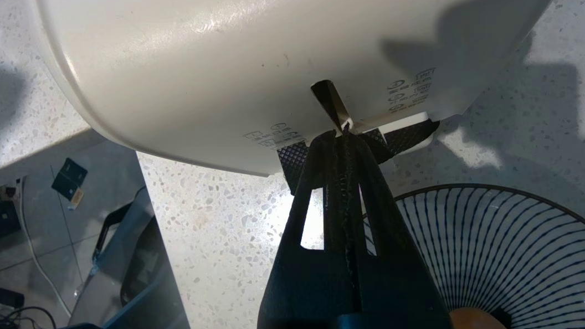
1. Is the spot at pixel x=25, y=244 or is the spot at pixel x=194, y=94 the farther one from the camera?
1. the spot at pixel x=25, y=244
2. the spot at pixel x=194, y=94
1.
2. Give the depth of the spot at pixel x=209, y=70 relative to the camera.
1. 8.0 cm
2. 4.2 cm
1.
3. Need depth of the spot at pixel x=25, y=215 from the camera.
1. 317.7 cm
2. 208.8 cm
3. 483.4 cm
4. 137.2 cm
4.
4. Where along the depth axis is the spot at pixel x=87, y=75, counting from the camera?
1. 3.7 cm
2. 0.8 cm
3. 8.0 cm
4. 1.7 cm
3.
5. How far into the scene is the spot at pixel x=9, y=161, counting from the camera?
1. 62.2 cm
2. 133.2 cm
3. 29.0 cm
3.
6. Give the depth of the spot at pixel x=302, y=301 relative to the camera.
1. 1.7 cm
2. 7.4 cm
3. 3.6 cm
2.
